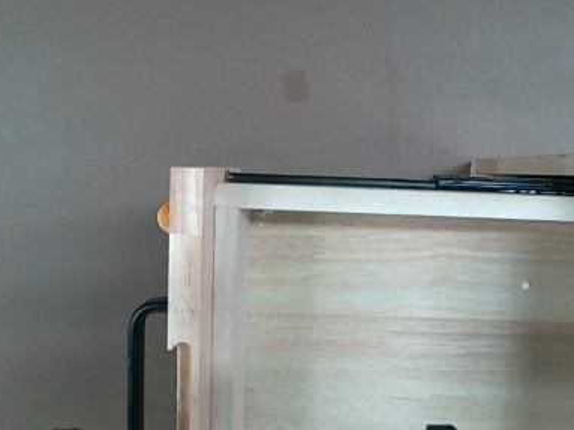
Q1. From where the camera is, is the spot at pixel 204,226 the more distant one compared to the spot at pixel 267,24? Answer yes or no.
A1. No.

Q2. Camera distance of the spot at pixel 472,396?
A2. Close to 389 mm.

Q3. Guess how far the spot at pixel 318,23 is from the lens.
A3. That's 581 mm.

Q4. Judging from the image, how far is the spot at pixel 520,27 from the spot at pixel 391,65?
A4. I'd say 133 mm.

Q5. Please compute the straight-line distance between the spot at pixel 472,396 and the spot at pixel 204,226.
A5. Around 227 mm.

Q6. Compute the depth of the spot at pixel 451,84 in camera coordinates.
A6. That's 582 mm.

Q7. What's the depth of the spot at pixel 391,65 in this frame?
A7. Around 582 mm.

